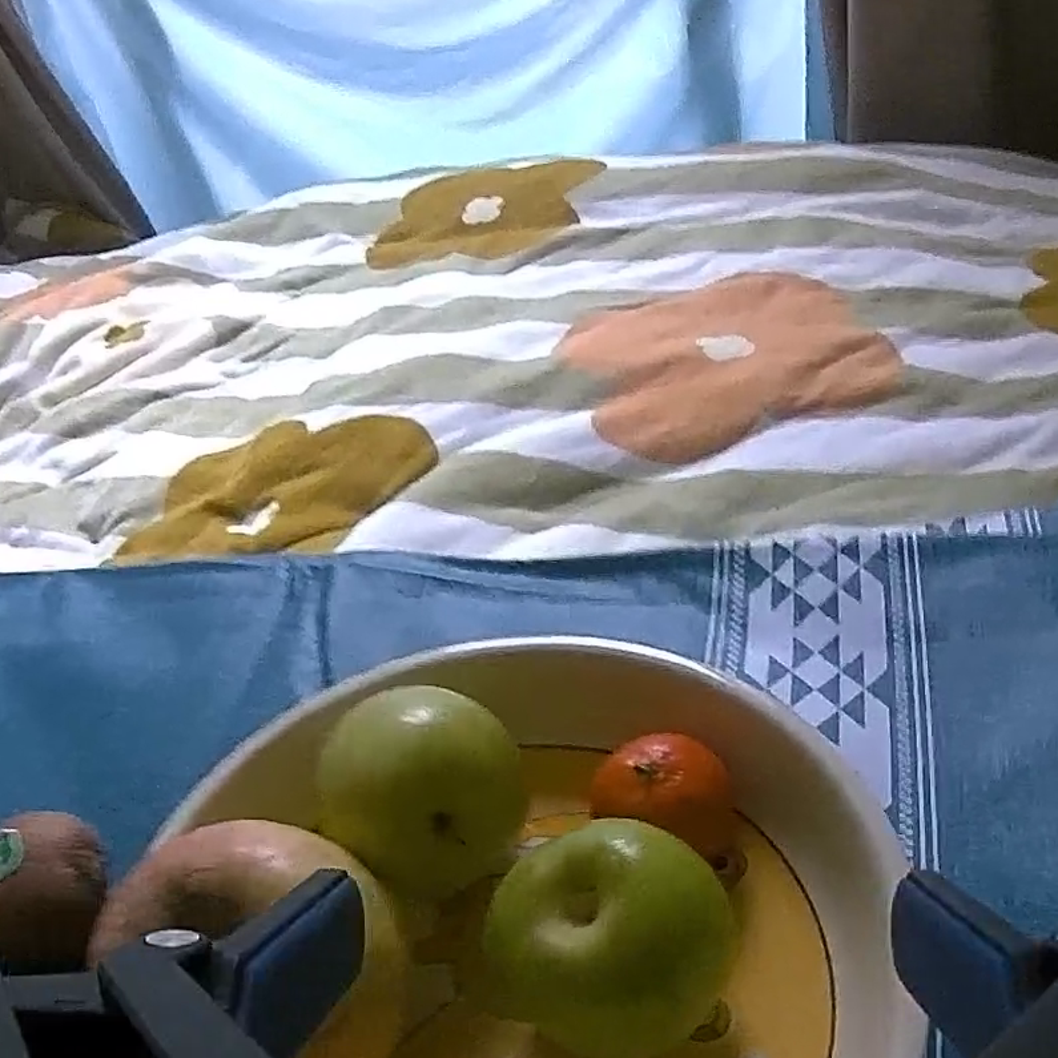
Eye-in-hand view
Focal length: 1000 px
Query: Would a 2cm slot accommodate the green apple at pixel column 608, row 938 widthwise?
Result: no
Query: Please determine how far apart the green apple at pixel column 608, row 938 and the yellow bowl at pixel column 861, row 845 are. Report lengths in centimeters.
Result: 6.7cm
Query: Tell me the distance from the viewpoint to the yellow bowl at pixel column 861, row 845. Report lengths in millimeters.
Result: 226mm
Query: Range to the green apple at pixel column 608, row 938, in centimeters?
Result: 19.7cm
